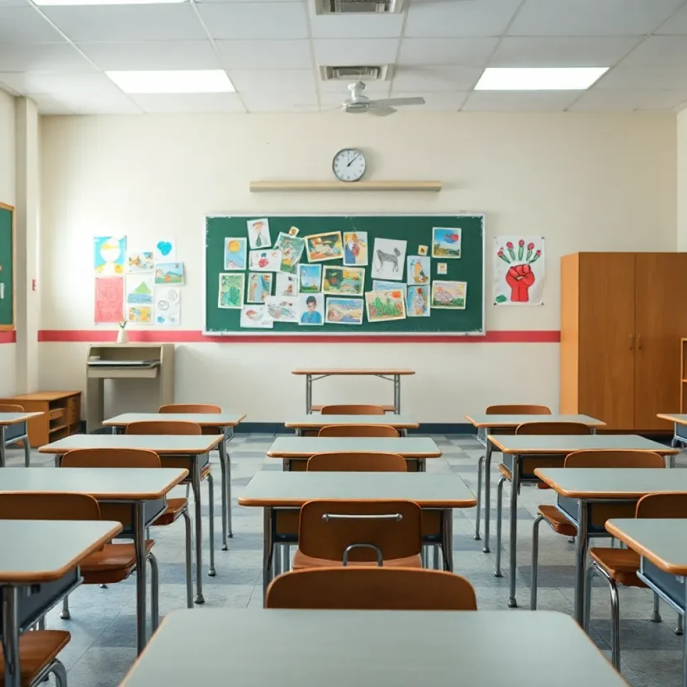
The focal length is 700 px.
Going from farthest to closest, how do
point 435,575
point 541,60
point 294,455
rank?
point 541,60, point 294,455, point 435,575

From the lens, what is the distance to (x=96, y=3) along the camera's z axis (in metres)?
4.76

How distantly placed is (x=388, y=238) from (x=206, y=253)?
1.90 meters

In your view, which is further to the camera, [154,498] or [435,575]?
[154,498]

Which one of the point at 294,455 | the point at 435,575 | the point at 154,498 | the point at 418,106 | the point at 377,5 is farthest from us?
the point at 418,106

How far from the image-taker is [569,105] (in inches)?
278

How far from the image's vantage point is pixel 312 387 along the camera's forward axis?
24.2 feet

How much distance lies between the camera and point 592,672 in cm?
109

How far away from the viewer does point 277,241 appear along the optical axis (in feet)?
24.0

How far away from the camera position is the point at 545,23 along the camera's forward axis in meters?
5.12

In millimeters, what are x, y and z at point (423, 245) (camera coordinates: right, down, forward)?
(830, -1011, 7273)

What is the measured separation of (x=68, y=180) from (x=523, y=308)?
194 inches

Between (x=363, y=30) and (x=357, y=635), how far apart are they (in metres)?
4.90

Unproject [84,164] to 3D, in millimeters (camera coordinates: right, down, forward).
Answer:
(-2712, -1877, 7344)

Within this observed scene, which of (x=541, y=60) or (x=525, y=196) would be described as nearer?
(x=541, y=60)

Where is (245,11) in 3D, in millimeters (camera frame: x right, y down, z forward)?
(-684, -2309, 4887)

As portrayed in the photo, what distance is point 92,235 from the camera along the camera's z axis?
7363 millimetres

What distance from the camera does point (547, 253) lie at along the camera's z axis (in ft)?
23.9

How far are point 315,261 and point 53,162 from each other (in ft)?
9.64

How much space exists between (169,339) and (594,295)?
4.31m

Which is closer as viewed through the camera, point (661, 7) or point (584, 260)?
point (661, 7)

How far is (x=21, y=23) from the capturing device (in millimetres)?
5078

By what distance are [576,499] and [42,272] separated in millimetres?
6546
